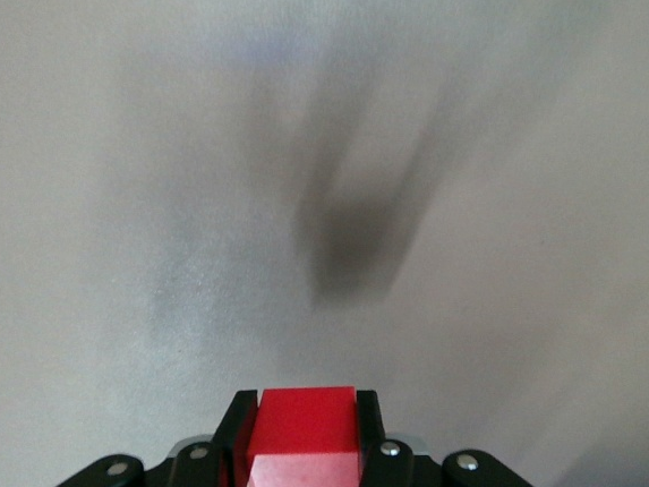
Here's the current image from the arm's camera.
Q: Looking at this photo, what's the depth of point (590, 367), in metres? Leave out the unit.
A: 0.247
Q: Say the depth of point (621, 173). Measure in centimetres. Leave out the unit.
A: 19.9
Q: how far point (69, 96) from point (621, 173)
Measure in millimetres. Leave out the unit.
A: 240
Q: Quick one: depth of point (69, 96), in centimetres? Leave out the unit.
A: 17.4
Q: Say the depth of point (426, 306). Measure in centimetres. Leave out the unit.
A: 22.3
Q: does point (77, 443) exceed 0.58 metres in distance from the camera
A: Nope.
